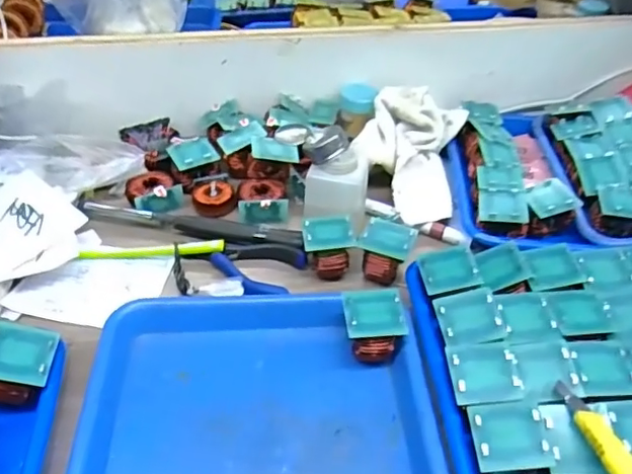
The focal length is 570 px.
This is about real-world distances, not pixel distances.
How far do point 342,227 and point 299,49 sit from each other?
248 mm

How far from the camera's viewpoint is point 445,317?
452 mm

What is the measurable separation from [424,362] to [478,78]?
43.2 centimetres

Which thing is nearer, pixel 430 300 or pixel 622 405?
pixel 622 405

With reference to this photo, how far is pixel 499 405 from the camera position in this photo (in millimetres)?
392

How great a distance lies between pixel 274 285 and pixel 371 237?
0.325 ft

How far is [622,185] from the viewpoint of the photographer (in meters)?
0.59

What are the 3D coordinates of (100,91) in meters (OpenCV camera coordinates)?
(-0.247, -0.167, 0.656)

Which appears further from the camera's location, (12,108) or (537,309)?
(12,108)

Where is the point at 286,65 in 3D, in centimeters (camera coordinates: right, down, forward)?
(-3.5, -20.1, 66.9)

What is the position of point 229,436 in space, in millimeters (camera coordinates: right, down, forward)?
(-64, 147, 422)

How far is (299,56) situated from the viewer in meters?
0.67

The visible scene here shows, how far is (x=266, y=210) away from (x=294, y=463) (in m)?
0.27

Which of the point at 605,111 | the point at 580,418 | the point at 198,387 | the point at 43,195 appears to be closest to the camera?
the point at 580,418

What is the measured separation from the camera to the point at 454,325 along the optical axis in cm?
44.6

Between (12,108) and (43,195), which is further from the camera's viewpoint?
(12,108)

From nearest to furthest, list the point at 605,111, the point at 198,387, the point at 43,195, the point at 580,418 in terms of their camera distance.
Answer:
the point at 580,418 < the point at 198,387 < the point at 43,195 < the point at 605,111

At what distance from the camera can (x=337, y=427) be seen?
43.0cm

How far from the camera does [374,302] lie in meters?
0.46

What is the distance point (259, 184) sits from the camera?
0.62m

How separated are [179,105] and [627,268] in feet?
1.65

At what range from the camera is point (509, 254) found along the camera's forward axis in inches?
19.65

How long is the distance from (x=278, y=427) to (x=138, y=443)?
10.1cm
